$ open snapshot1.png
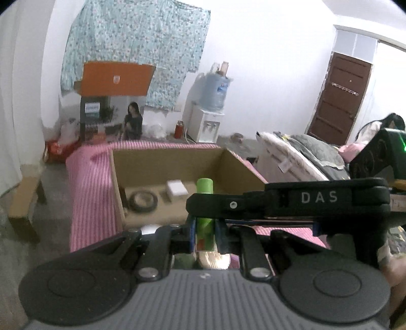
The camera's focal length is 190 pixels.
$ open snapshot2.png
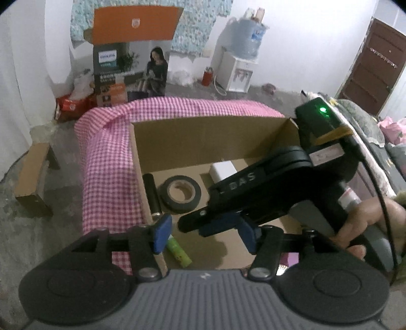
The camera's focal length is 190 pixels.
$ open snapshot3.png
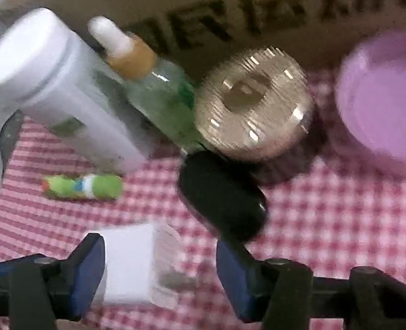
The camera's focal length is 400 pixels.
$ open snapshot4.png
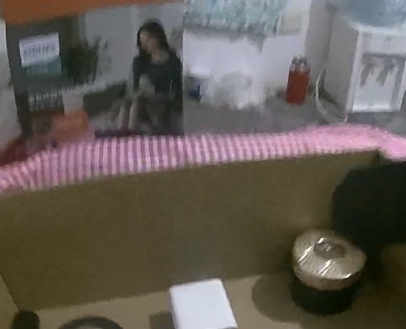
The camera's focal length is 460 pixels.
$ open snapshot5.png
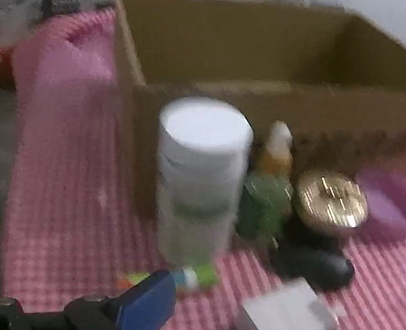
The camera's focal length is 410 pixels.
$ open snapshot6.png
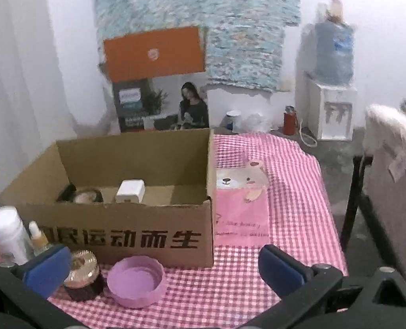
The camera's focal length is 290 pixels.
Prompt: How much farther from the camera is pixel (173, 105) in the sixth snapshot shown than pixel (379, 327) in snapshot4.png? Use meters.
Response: 1.09 m

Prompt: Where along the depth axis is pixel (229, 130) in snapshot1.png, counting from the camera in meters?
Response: 2.35 m

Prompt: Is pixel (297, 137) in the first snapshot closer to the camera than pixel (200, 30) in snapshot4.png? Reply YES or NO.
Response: YES

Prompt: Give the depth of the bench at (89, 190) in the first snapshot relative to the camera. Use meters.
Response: 0.40 m

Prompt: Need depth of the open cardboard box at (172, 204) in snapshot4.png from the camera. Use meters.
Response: 0.33 m

